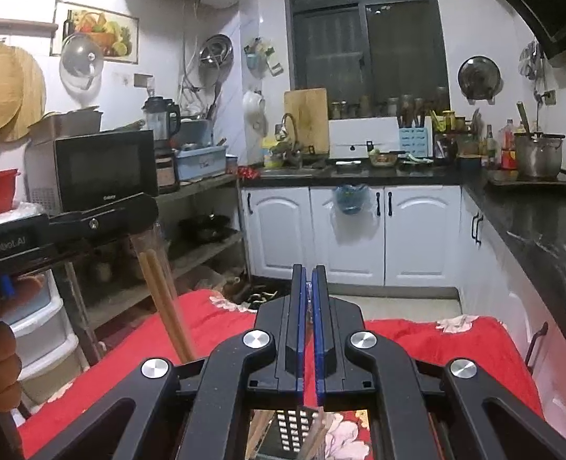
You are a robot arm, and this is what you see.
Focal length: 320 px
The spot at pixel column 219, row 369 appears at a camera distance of 2.8 in.
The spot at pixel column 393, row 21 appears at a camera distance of 73.0 in.
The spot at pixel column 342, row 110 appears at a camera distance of 83.8 in.
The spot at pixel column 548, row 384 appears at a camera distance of 14.1 in.
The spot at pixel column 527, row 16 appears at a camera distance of 35.1 in.
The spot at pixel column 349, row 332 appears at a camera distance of 3.5 in.
